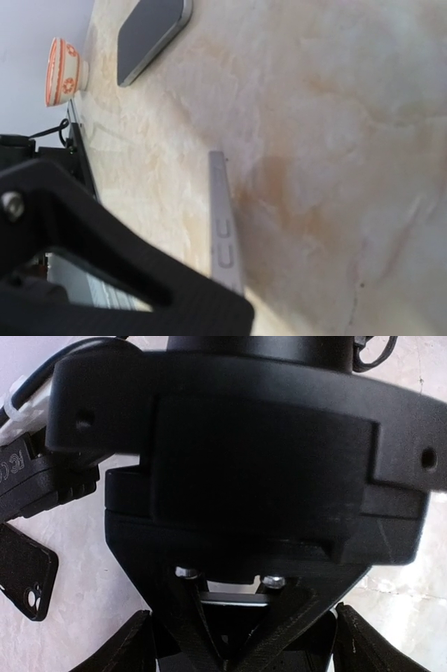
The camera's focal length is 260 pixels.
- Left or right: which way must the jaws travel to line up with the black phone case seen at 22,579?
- Left
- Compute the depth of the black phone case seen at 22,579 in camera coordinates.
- Approximately 20.6 cm
